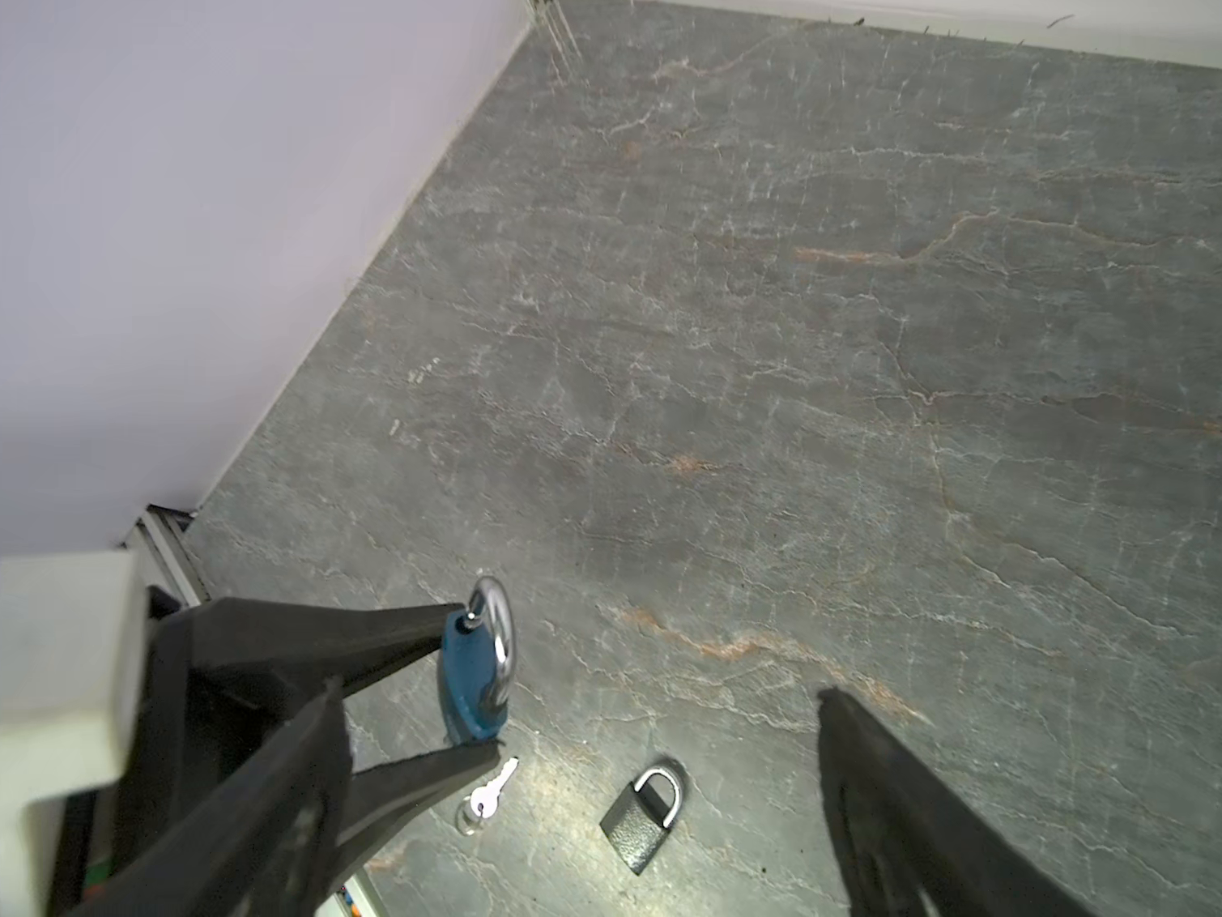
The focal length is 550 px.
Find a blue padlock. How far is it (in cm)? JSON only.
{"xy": [478, 628], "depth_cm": 17.9}
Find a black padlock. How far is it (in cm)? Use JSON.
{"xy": [640, 821], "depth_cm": 31.5}
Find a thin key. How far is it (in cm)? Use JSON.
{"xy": [483, 800], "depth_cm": 35.6}
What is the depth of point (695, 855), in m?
0.304
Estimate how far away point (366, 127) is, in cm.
58.5
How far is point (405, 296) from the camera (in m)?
0.554
